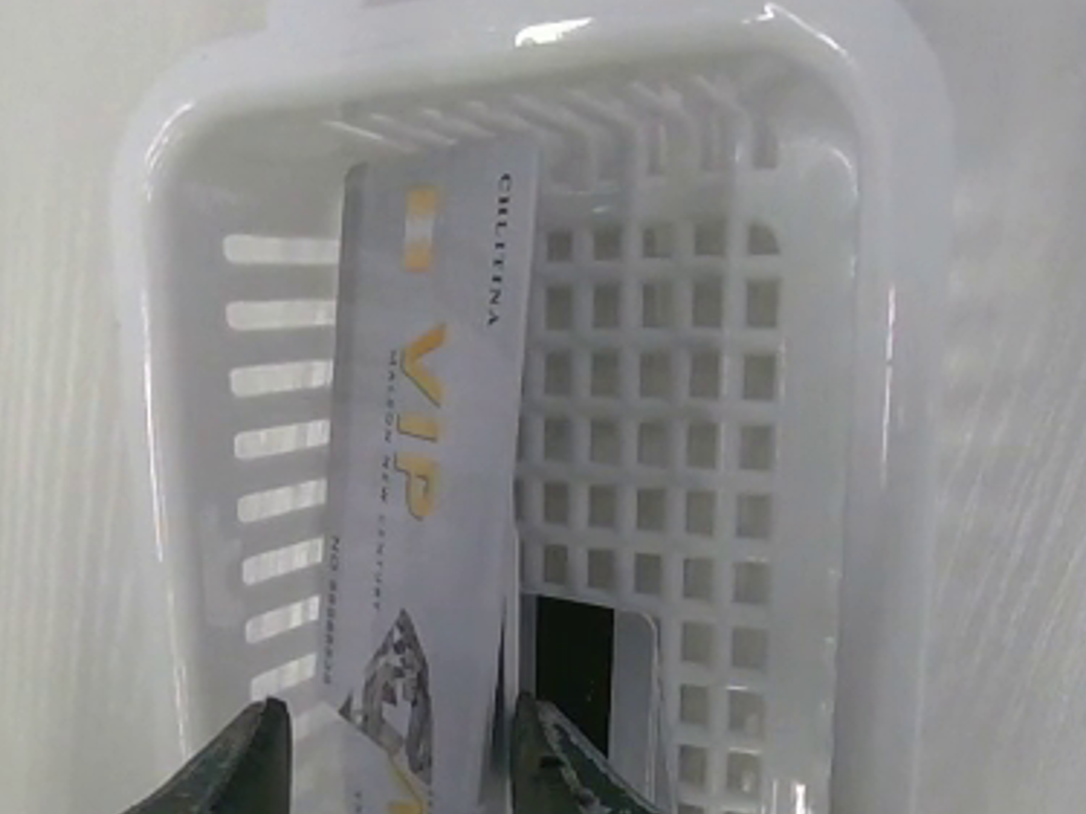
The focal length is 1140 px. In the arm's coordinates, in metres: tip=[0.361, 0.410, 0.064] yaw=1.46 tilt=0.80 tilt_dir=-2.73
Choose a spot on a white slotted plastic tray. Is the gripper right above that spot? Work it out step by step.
White slotted plastic tray: pixel (722, 389)
Going straight down, the gripper lands at: (416, 715)
Error right in the picture ≈ 0.031 m
Error up in the picture ≈ 0.044 m
Picture right, in the arm's axes = (cos(yaw), sin(yaw)) = (cos(1.46), sin(1.46)) = (0.111, 0.994)
Picture up, in the arm's axes = (-sin(yaw), cos(yaw)) = (-0.994, 0.111)
Move = error right × picture right + error up × picture up = 0.031 × (0.111, 0.994) + 0.044 × (-0.994, 0.111) = (-0.040, 0.036) m
Goal = tip + move = (0.361, 0.410) + (-0.040, 0.036) = (0.321, 0.446) m
Length of the move = √((-0.040)² + 0.036²) = 0.054 m
Lined up (within 0.02 m)? 0.054 ≥ 0.02, so no
